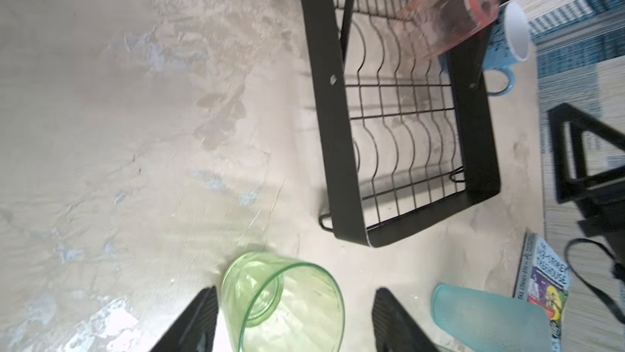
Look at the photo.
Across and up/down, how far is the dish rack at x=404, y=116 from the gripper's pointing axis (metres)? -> 0.157 right / 0.038 down
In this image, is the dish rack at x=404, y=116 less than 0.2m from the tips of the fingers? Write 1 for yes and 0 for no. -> 0
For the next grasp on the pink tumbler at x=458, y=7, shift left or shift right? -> right
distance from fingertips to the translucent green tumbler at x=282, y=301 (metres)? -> 0.184
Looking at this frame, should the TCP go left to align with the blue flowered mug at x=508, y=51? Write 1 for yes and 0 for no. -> 0
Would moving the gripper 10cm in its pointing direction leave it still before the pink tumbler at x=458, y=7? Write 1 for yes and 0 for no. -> 1
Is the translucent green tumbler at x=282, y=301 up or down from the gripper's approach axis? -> down
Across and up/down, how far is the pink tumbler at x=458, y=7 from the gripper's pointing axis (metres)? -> 0.195 right / 0.094 up
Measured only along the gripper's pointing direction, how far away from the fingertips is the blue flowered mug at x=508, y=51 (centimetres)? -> 33.0
